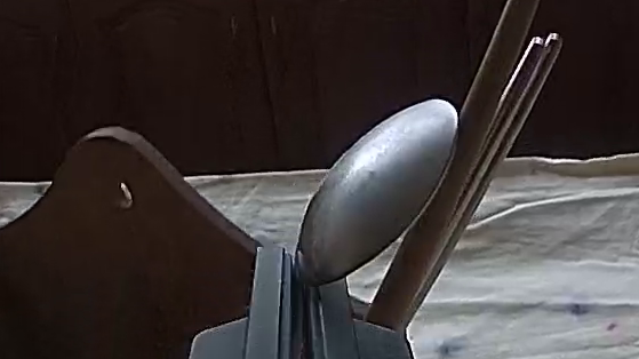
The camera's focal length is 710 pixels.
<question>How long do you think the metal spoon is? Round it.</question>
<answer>4 cm</answer>
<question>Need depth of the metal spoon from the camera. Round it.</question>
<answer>11 cm</answer>
